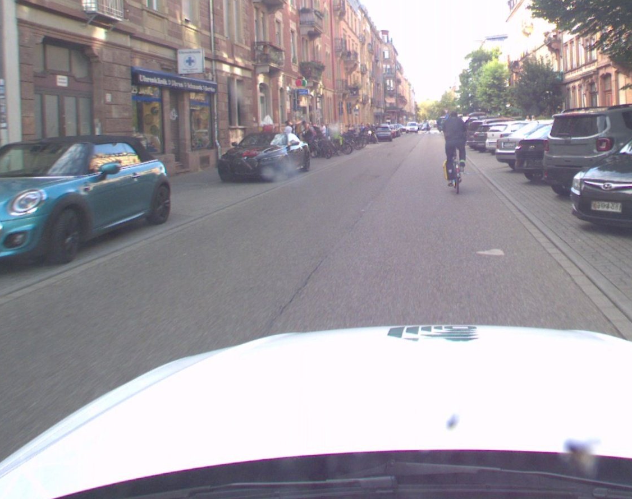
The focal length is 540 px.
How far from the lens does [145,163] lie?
9.19 m

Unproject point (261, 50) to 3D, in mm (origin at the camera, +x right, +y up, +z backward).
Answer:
(-2681, 9482, -26133)

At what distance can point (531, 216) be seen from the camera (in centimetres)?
834

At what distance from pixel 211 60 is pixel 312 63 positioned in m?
14.5

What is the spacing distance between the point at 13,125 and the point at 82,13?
326 cm

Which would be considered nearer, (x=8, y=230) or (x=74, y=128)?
(x=8, y=230)

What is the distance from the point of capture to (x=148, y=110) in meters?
17.7

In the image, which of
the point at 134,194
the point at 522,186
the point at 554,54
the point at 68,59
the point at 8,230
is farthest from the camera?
the point at 554,54

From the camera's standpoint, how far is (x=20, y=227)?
21.4ft

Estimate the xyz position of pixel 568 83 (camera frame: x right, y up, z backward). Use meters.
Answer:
(21.21, 13.41, -41.60)

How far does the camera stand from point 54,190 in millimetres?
6868

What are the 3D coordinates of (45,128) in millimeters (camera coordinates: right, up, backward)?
(-5750, 2707, -12928)

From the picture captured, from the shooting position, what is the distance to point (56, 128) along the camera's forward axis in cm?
1323

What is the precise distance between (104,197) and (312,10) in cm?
2934

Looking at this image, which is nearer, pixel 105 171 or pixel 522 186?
pixel 105 171

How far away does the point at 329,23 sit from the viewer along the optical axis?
43.0m

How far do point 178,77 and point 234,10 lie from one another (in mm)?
6420

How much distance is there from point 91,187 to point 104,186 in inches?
8.2

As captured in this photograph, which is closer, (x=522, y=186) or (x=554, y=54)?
(x=522, y=186)

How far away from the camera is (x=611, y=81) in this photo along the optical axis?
3171 centimetres

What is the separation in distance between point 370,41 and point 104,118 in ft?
209

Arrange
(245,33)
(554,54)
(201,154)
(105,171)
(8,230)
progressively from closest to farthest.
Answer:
(8,230) → (105,171) → (201,154) → (245,33) → (554,54)

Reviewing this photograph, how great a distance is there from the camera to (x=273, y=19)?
27.9 metres
